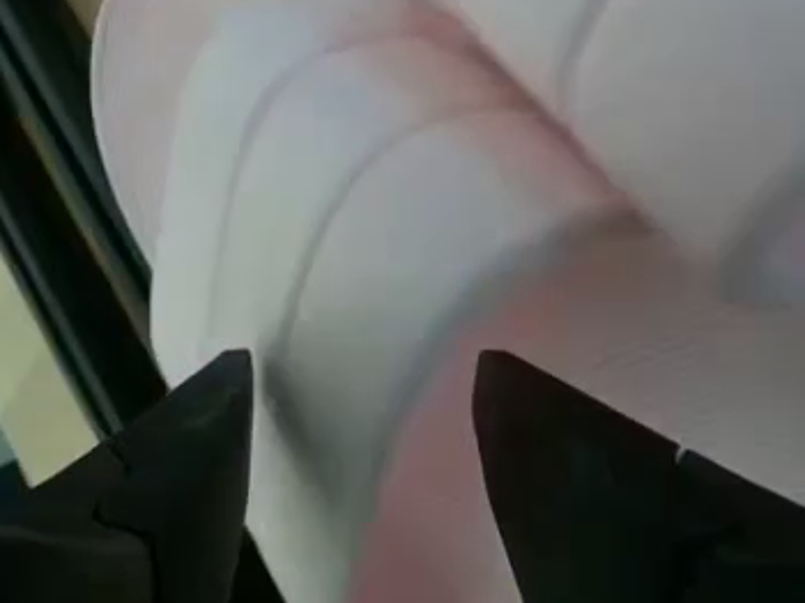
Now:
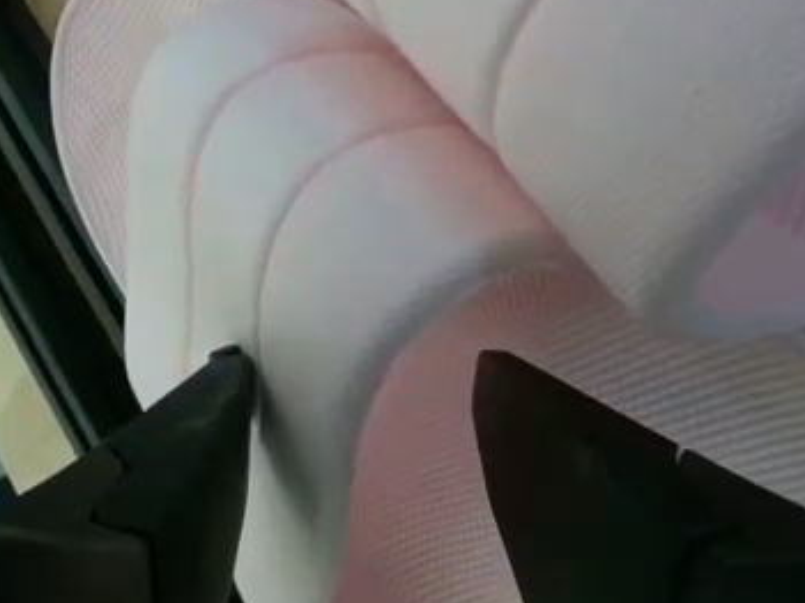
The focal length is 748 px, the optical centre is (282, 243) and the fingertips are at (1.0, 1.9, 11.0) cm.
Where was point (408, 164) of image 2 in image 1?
[473, 149]
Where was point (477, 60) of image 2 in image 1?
[551, 47]
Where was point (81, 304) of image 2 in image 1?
[104, 288]
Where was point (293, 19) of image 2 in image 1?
[352, 4]
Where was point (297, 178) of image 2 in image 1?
[355, 164]
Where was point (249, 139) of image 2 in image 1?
[304, 122]
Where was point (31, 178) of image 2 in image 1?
[60, 160]
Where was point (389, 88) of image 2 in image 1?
[456, 73]
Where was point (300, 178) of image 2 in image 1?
[357, 164]
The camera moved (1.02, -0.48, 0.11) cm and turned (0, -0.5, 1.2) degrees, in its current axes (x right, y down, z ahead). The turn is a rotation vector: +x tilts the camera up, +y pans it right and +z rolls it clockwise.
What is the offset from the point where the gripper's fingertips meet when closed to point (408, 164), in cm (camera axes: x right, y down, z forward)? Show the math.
In image 1: (473, 149)
Lens distortion: small
Without the rotation = (473, 149) rotated by (0, 0.5, -1.2) degrees = (478, 145)
Disparity in x = 478 - 408 = 70 px
Pixels from centre = 478 - 282 = 196 px
Depth = (focal length · move right - pixels from centre · move ahead) / disparity = (748 · 1.02 - 196 · 0.11) / 70 = (762.96 - 21.56) / 70 = 741.4 / 70 = 10.6 cm
Right of the camera = (x - centre x) · depth / focal length = (408 - 282) · 10.6 / 748 = 1.8 cm
Down from the camera = (y - centre y) · depth / focal length = (164 - 243) · 10.6 / 748 = -1.1 cm
From the fingertips = (right, down, depth) - fingertips = (1.8, -1.1, 10.6) - (1.0, 1.9, 11.0) = (0.8, -3.0, -0.4) cm
Would closing now pinch that exact spot? no
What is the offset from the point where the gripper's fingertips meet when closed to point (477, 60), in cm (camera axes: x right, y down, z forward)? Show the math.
In image 1: (551, 47)
Lens distortion: small
Without the rotation = (551, 47) rotated by (0, 0.5, -1.2) degrees = (554, 41)
Disparity in x = 554 - 477 = 77 px
Pixels from centre = 554 - 282 = 272 px
Depth = (focal length · move right - pixels from centre · move ahead) / disparity = (748 · 1.02 - 272 · 0.11) / 77 = (762.96 - 29.92) / 77 = 733.04 / 77 = 9.5 cm
Right of the camera = (x - centre x) · depth / focal length = (477 - 282) · 9.5 / 748 = 2.5 cm
Down from the camera = (y - centre y) · depth / focal length = (60 - 243) · 9.5 / 748 = -2.3 cm
From the fingertips = (right, down, depth) - fingertips = (2.5, -2.3, 9.5) - (1.0, 1.9, 11.0) = (1.5, -4.2, -1.5) cm
Would closing now pinch that exact spot? no
